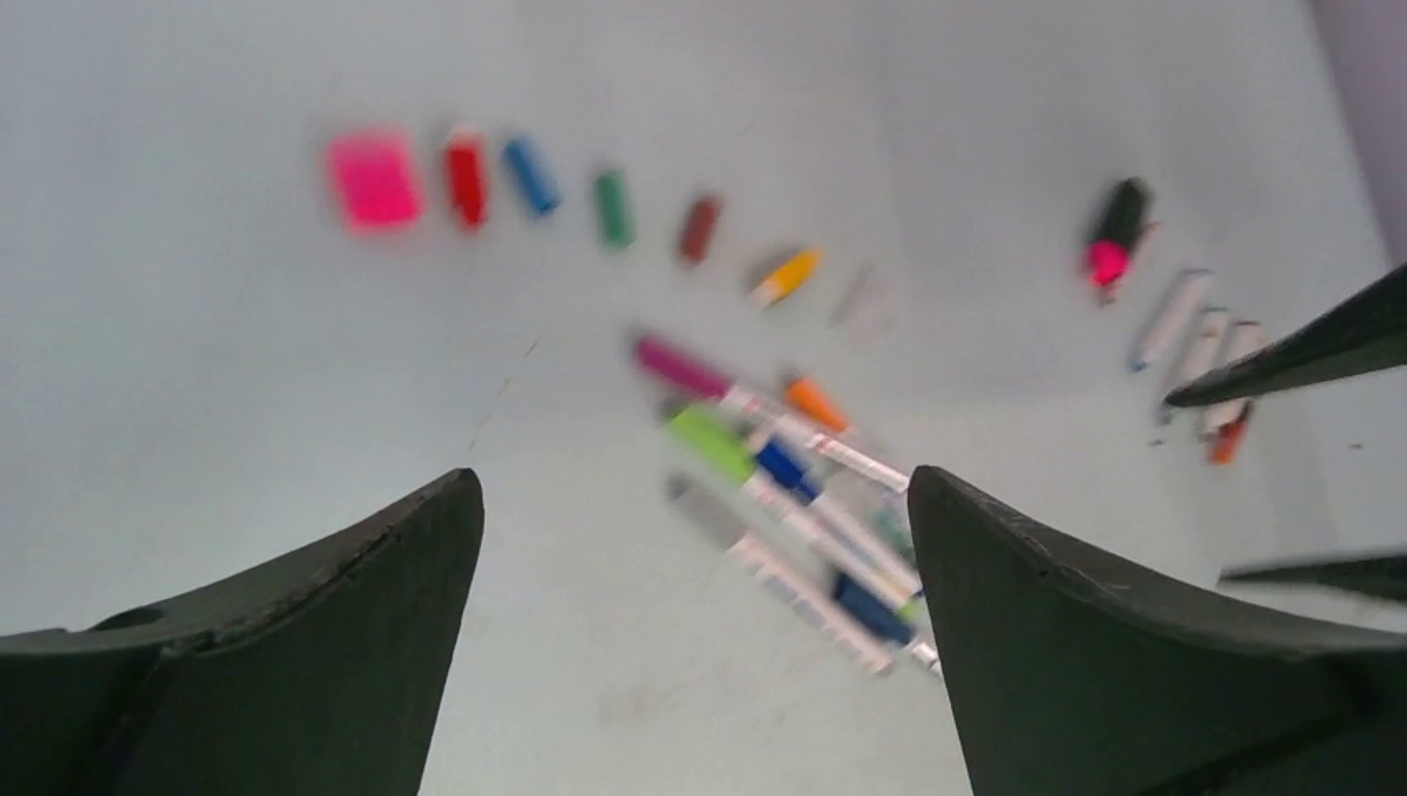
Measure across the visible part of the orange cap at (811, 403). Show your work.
Real span ~ 3.2 cm
Edge pixels: (790, 382), (841, 432)
Span in the image = sqrt((841 - 790)**2 + (432 - 382)**2) = 71 px
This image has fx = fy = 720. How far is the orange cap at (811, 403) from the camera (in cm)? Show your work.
Distance from the camera = focal length * real span / span in the image = 720 * 3.2 / 71 = 32.5 cm
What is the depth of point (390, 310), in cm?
26.2
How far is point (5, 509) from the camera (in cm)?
20.6
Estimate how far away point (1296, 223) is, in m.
0.557
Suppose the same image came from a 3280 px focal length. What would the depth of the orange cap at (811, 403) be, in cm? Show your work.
Distance from the camera = focal length * real span / span in the image = 3280 * 3.2 / 71 = 147.8 cm
